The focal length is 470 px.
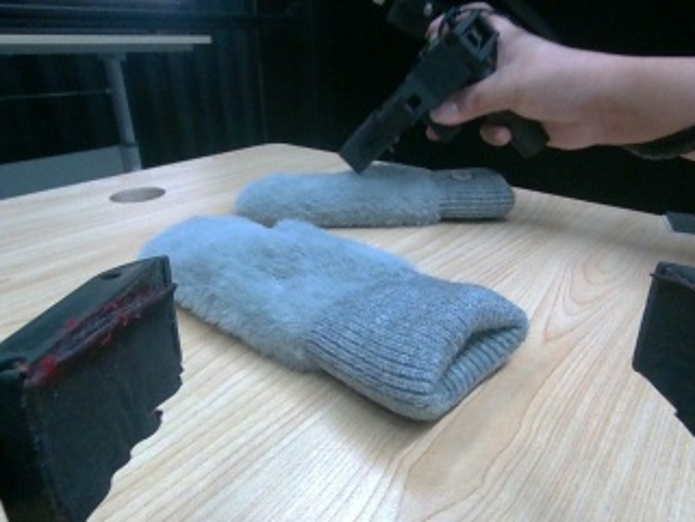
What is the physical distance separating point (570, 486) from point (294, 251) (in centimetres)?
16.8

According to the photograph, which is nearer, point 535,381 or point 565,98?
point 535,381

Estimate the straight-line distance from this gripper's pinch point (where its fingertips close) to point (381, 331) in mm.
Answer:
72

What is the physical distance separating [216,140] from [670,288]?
1.599m

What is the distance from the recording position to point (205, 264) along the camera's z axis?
9.76 inches

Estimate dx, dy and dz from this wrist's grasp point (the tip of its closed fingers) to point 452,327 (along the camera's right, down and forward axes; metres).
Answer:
(0.027, 0.018, 0.064)

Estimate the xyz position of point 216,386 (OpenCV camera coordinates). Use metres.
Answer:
(-0.056, 0.054, 0.204)

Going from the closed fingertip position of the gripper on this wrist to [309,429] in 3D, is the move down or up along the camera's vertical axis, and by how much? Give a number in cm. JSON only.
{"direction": "down", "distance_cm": 5.7}

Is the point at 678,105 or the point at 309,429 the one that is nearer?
the point at 309,429

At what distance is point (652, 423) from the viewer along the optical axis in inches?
7.01

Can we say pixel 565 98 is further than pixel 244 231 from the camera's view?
Yes

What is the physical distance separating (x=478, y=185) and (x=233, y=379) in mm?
247

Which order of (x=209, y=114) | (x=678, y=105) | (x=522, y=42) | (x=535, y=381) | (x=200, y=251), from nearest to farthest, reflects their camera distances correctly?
1. (x=535, y=381)
2. (x=200, y=251)
3. (x=678, y=105)
4. (x=522, y=42)
5. (x=209, y=114)

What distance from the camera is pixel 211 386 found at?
0.670ft

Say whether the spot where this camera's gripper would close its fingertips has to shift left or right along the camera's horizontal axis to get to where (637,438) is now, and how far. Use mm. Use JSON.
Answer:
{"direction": "right", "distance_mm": 95}

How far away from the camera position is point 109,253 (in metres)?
0.332

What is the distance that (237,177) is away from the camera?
0.507 meters

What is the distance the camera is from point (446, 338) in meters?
0.174

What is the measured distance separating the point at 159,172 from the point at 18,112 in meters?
1.114

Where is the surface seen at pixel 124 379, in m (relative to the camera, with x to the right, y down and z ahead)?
(-0.034, 0.018, 0.072)

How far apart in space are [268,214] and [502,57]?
0.665ft

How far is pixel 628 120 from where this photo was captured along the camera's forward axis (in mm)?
299

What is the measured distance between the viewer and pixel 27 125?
1.352 m

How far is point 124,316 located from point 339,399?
5.35 inches

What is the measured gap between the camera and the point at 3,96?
1.297 metres

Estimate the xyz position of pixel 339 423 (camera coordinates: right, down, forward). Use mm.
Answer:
(-3, 63, 183)

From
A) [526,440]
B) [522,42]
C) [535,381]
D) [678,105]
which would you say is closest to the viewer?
[526,440]
